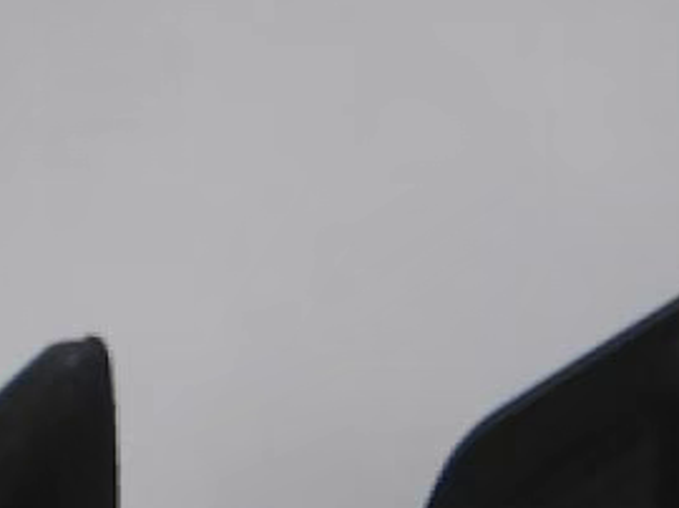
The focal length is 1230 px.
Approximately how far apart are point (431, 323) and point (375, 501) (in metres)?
0.051

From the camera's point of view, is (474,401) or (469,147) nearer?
(474,401)

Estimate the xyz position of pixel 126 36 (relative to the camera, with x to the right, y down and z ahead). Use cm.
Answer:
(-6.8, -7.0, 39.2)

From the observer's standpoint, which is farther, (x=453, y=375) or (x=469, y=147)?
(x=469, y=147)

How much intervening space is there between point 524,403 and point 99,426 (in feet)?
0.811

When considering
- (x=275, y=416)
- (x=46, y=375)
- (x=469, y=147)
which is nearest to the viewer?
(x=46, y=375)

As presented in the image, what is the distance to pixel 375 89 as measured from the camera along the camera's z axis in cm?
38.4

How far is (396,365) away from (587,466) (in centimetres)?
70.5

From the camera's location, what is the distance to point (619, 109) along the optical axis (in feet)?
1.256

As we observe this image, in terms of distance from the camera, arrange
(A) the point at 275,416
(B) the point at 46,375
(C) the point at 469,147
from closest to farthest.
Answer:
1. (B) the point at 46,375
2. (A) the point at 275,416
3. (C) the point at 469,147

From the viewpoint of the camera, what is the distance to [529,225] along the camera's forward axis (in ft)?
1.198

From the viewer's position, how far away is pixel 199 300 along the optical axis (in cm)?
35.4

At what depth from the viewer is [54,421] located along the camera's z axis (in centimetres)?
10.2

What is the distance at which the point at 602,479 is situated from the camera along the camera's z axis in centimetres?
101.1

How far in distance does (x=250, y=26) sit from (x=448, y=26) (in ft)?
0.212

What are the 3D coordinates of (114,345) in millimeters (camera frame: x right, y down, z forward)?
(-62, 25, 348)

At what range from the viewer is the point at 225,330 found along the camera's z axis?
350 millimetres

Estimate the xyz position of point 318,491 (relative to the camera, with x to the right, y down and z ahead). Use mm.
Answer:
(-5, 61, 332)

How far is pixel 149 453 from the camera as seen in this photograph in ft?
1.100

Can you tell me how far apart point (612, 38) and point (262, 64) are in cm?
11.3

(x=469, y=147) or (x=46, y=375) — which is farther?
(x=469, y=147)

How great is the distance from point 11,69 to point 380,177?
0.121 meters

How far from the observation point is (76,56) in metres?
0.388
